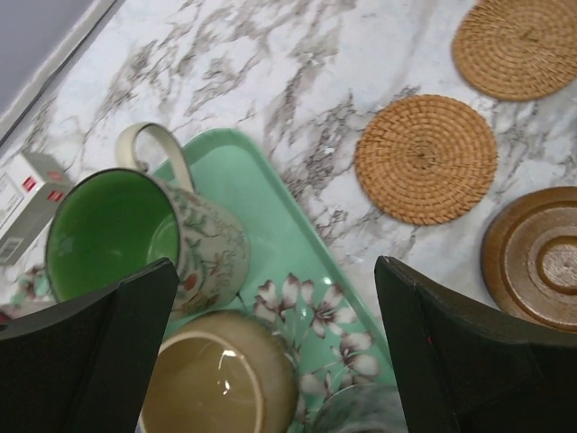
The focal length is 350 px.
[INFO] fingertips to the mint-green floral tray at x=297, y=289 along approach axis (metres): 0.06
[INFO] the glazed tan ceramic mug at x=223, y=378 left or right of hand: left
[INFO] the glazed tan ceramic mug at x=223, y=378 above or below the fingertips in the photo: below
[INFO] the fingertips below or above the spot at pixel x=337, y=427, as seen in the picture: above
